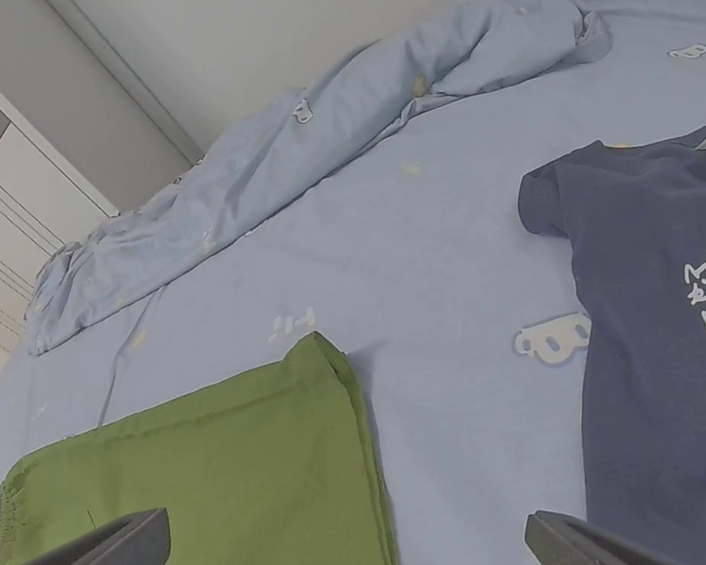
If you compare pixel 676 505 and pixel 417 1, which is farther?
pixel 417 1

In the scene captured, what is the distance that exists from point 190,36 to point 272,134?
103.7 cm

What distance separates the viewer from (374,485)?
0.708 feet

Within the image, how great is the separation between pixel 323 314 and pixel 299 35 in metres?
1.303

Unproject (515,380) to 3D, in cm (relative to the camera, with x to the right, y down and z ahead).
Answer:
(9.8, 5.7, 22.1)

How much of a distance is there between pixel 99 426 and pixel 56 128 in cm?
112.6

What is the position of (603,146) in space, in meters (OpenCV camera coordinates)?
(0.209, -0.117, 0.294)

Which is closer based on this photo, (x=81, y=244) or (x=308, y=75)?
(x=81, y=244)

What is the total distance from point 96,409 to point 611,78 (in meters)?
0.763

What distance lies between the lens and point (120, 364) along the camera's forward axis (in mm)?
508

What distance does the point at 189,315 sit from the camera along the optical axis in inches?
19.22

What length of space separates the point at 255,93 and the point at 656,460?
160.8cm

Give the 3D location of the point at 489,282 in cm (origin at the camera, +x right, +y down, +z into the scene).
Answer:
(10.0, -0.1, 28.2)

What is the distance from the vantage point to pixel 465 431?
21.5 centimetres

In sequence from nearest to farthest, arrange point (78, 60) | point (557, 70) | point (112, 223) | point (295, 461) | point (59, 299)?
point (295, 461)
point (557, 70)
point (59, 299)
point (112, 223)
point (78, 60)

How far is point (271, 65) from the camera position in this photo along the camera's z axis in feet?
4.454

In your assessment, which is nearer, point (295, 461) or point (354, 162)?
point (295, 461)

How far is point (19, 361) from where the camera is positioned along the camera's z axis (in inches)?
36.29

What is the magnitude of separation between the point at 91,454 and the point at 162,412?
0.120 m

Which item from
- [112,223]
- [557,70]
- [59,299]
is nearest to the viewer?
[557,70]

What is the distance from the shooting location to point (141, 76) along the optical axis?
1349 millimetres

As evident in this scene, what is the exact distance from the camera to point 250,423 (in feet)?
0.967

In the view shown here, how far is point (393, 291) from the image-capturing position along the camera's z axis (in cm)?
32.6
